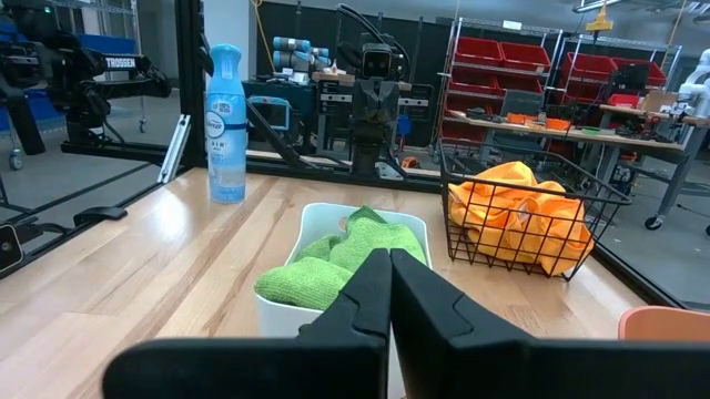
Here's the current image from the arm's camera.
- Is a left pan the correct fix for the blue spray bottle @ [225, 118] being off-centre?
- Yes.
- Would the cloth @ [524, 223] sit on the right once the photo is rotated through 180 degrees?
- No.
